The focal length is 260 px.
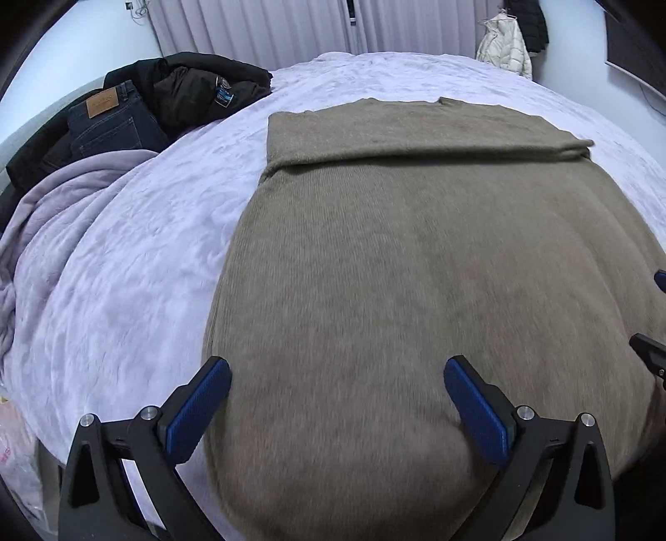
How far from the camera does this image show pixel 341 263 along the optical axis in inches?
5.49

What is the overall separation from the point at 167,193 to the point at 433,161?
312mm

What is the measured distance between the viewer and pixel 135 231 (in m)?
0.224

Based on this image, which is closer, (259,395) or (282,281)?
(259,395)

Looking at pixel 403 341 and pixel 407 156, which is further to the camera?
pixel 407 156

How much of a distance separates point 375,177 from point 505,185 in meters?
0.111

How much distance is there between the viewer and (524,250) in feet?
0.406

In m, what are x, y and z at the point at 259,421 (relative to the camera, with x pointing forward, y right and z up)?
(0.095, -0.032, -0.059)

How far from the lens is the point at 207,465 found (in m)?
0.084

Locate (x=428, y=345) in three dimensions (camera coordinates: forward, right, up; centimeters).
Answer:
(10.4, 4.1, -2.7)

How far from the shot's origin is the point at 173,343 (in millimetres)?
126

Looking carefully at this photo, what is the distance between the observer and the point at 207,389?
0.273ft

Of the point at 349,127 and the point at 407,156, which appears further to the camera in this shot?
the point at 349,127

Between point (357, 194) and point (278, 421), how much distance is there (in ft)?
0.513

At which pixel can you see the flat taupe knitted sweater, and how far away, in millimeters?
(416,258), 133 millimeters

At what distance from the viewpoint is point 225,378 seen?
0.100 meters

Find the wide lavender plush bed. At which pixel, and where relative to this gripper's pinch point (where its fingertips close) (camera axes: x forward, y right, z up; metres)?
[125,258], offset (0.062, -0.208, 0.060)

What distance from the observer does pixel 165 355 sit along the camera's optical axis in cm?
12.2

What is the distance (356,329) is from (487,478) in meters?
0.091
